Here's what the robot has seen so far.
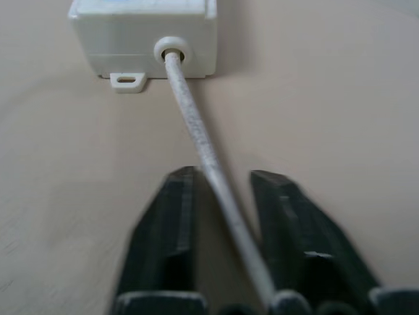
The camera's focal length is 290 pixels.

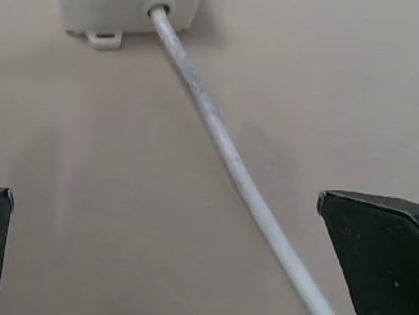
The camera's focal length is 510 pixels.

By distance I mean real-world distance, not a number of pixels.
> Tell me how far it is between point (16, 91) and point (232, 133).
96 millimetres
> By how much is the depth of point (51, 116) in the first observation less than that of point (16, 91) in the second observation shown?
74 millimetres
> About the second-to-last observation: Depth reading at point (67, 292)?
98 millimetres
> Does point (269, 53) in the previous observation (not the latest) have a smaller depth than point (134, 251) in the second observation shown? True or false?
true
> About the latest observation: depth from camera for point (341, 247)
103 millimetres
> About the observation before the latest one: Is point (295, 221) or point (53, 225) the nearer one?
point (295, 221)
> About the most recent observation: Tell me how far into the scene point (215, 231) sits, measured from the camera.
200 millimetres
